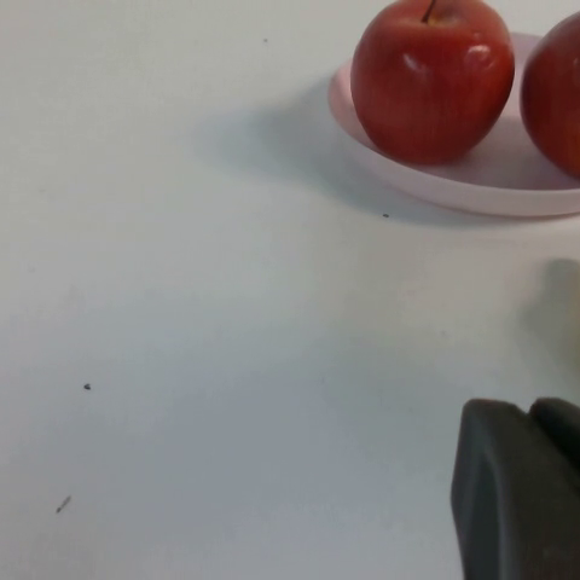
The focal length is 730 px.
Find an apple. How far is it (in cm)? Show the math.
Location: (433, 65)
Edges: (351, 82), (511, 82)
Size in the image = 511 - 351 = 160 px
Physical size ≈ 7.7 cm
Distance from the camera = focal length × physical size / size in the image = 730 × 7.7 / 160 = 35.1 cm
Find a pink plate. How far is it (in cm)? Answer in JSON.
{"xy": [503, 178], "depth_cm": 37.7}
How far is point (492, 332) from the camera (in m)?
0.298
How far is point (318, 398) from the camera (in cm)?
27.6
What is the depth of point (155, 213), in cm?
37.2
